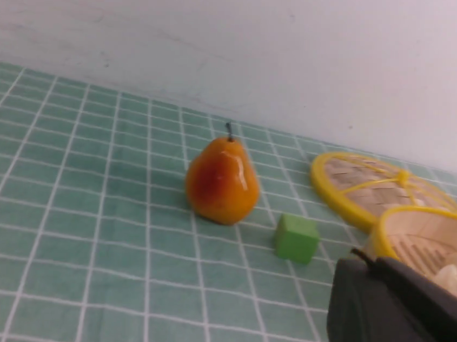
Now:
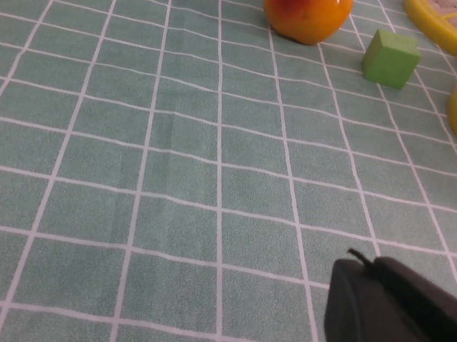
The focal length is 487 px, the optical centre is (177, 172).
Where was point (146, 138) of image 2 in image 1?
[78, 335]
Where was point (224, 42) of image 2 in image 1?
[151, 227]
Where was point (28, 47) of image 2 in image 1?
out of view
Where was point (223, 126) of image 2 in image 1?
[149, 316]
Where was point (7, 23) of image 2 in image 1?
out of view
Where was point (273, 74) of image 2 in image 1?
[196, 257]
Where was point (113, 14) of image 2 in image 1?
[52, 207]
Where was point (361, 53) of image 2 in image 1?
[272, 229]
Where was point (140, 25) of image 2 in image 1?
[76, 216]
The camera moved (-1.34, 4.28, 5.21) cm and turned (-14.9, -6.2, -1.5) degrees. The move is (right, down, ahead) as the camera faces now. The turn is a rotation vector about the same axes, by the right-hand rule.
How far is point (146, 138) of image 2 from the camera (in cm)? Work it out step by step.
Match in image 1: (78, 335)
Lens distortion: small
Corrected for the turn = (78, 335) rotated by (14.9, 6.2, 1.5) degrees = (133, 199)
Shift in y = 199 - 138 = 61 px
Pixels from centre = 199 - 172 = 27 px
Depth = (focal length · move down - pixels from centre · move ahead) / shift = (487 · 4.28 - 27 · 5.21) / 61 = (2084.36 - 140.67) / 61 = 1943.69 / 61 = 31.9 cm
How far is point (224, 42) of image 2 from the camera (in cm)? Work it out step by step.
Match in image 1: (151, 227)
Lens distortion: small
Corrected for the turn = (151, 227) rotated by (14.9, 6.2, 1.5) degrees = (204, 99)
Shift in y = 99 - 42 = 57 px
Pixels from centre = 99 - 172 = -73 px
Depth = (focal length · move down - pixels from centre · move ahead) / shift = (487 · 4.28 - (-73) · 5.21) / 57 = (2084.36 - (-380.33)) / 57 = 2464.69 / 57 = 43.2 cm
